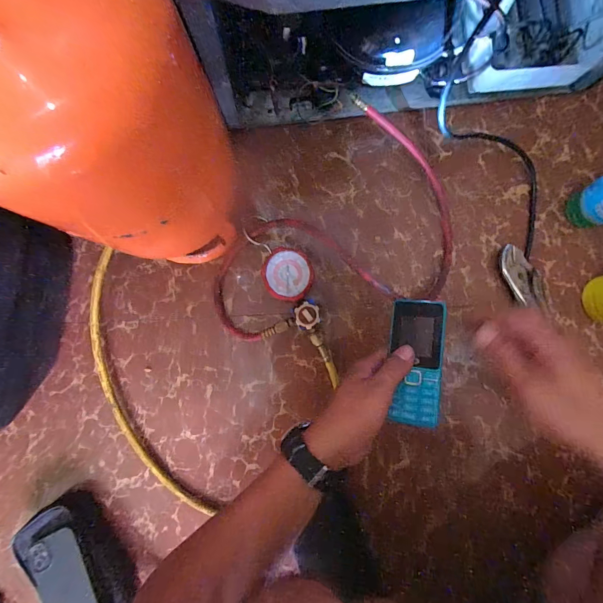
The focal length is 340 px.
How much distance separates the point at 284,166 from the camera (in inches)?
20.83

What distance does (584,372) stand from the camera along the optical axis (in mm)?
269

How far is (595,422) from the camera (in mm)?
265

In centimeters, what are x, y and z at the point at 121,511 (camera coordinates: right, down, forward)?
(-27.2, 31.6, 51.5)

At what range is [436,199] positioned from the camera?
0.517 meters

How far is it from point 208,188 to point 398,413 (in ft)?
1.217

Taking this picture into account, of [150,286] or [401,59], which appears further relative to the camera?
[150,286]

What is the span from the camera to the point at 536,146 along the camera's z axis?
52.6 cm

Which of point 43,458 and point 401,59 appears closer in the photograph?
point 401,59

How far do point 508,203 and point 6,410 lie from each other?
77.3cm

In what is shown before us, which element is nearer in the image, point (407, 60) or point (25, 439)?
point (407, 60)

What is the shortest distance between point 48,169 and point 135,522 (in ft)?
1.649

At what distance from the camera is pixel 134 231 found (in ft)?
1.223

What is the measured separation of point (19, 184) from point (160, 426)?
385mm

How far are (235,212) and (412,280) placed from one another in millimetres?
286

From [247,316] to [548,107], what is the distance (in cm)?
56.8

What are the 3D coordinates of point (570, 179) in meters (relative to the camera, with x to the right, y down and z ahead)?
(0.412, -0.187, 0.523)

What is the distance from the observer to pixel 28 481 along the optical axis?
1.754 feet

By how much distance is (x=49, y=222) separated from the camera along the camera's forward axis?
269mm

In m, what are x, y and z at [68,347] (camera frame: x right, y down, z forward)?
(-0.359, 0.071, 0.526)

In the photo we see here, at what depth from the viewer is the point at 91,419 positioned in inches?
20.51
